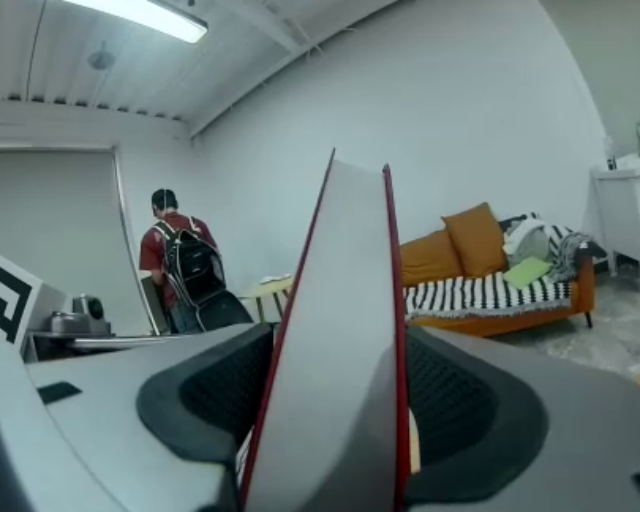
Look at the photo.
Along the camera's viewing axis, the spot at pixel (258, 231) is 9.2 feet out.
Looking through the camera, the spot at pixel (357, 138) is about 6.4 feet away.
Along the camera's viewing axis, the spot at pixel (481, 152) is 4.9 feet out.
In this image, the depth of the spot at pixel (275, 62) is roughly 6.4 feet.
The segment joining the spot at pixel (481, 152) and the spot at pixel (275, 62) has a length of 7.1 feet.
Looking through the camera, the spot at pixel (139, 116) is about 7.4 feet away.
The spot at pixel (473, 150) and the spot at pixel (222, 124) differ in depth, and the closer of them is the spot at pixel (473, 150).
